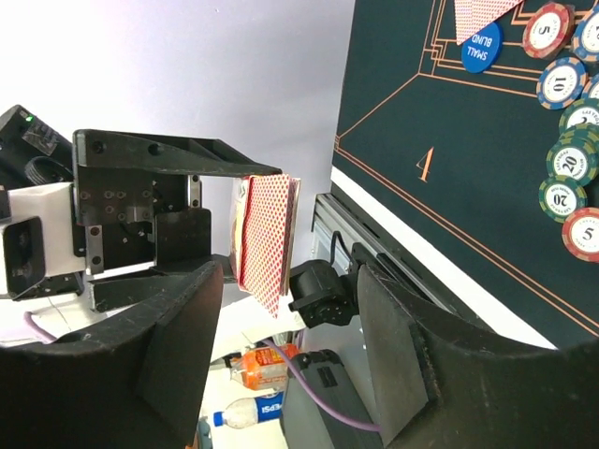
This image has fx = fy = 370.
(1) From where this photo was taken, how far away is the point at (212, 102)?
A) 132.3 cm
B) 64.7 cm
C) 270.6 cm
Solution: B
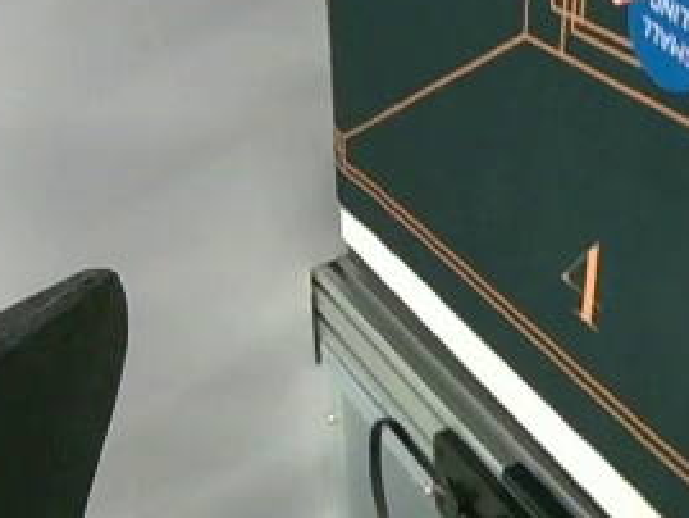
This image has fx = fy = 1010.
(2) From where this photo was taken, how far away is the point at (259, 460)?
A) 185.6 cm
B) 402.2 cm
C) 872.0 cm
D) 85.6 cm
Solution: D
